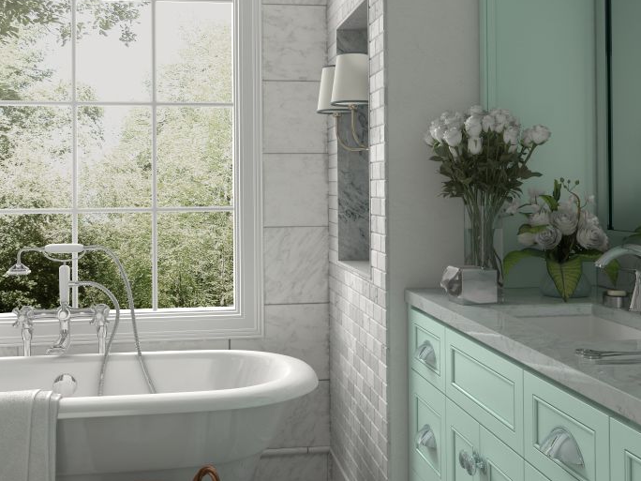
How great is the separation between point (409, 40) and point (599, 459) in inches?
69.6

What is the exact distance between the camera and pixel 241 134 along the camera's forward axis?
4089mm

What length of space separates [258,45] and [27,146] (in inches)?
217

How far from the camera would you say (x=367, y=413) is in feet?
11.0

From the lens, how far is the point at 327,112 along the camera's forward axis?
379cm

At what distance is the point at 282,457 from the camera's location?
13.9 ft

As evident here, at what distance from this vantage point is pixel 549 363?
1824 mm

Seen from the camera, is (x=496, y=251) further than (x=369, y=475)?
No

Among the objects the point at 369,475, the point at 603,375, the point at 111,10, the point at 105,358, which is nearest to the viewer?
the point at 603,375

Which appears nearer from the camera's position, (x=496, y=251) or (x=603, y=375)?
(x=603, y=375)

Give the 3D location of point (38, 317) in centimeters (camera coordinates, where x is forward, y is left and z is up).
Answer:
(383, 129, -35)

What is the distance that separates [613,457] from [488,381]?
662 millimetres

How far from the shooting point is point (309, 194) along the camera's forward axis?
4165mm

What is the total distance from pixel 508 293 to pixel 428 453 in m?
0.60

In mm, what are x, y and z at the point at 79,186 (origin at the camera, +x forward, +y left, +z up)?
(8907, 2600, 587)

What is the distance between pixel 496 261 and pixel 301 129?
1648 millimetres

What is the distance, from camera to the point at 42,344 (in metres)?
4.00

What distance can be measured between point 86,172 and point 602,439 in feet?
26.2

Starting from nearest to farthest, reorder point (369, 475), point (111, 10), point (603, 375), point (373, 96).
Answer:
point (603, 375)
point (373, 96)
point (369, 475)
point (111, 10)

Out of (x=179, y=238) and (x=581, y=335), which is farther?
(x=179, y=238)

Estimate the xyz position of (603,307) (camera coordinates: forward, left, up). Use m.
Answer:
(2.58, -0.87, -0.20)

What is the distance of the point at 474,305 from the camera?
8.55 ft

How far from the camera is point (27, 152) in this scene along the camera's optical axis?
28.9 feet
